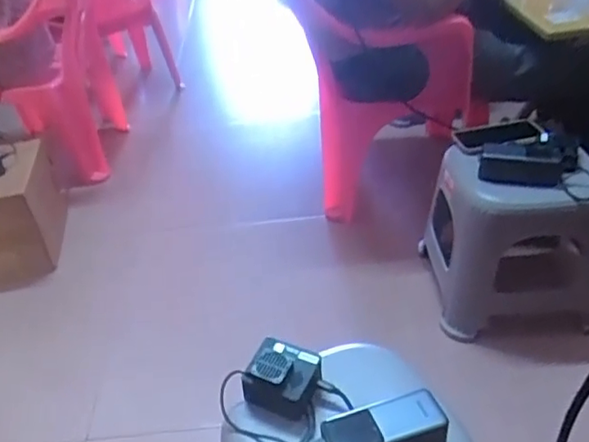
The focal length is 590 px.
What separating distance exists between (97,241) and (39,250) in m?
0.15

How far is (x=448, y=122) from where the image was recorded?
1.68 meters

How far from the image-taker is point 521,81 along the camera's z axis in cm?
124.6

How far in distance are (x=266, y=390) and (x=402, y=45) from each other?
0.70 m

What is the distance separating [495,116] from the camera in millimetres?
1639

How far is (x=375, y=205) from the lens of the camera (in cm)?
154.7

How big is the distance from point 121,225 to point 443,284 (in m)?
0.88

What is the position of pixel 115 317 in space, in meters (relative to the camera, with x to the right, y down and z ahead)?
(-0.497, 0.267, 1.621)

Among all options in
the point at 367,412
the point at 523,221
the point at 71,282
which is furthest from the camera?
the point at 71,282

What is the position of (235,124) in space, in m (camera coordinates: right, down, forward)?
(-0.222, -0.362, 2.191)

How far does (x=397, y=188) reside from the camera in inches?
61.96

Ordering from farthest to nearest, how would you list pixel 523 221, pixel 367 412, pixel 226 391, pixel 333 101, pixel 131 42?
pixel 131 42, pixel 333 101, pixel 523 221, pixel 226 391, pixel 367 412

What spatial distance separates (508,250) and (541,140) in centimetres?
21.6

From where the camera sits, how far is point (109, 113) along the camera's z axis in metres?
1.82

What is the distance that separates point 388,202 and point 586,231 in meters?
0.59

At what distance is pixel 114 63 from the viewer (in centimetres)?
222.2

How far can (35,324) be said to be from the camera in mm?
1485

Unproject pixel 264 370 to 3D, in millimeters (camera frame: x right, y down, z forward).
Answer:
(-35, 175, 691)

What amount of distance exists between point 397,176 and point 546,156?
0.56 m

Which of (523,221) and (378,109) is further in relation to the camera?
(378,109)

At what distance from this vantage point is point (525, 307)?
1112 millimetres

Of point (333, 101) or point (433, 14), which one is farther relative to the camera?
point (333, 101)

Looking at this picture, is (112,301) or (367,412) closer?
(367,412)
